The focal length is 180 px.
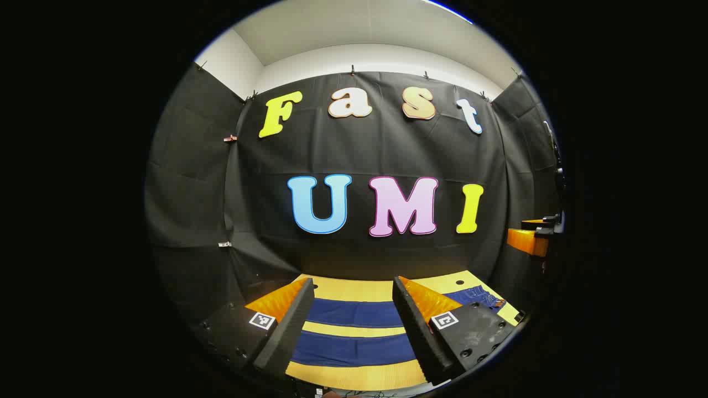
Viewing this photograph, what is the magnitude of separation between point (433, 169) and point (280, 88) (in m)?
0.977

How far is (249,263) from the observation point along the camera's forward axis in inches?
33.12

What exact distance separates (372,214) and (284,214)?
1.436ft

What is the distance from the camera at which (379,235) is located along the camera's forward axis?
79.0cm

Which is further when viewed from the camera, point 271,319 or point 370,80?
point 370,80

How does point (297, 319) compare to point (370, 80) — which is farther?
point (370, 80)

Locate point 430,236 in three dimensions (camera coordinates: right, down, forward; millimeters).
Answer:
(368, 191, 772)

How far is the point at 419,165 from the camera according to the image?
2.371 ft

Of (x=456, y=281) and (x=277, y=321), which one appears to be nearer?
(x=277, y=321)

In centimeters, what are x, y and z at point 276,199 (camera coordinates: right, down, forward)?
(-38.9, -1.0, 83.1)

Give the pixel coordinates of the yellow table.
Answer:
(354, 378)

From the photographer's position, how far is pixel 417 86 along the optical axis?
0.661 metres

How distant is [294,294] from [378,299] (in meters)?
0.758

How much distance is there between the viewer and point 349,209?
0.786 metres

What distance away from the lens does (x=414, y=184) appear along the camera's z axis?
741 millimetres

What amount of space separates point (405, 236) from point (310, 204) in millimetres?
473

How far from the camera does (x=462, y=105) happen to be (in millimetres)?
647

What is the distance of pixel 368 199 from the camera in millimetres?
771
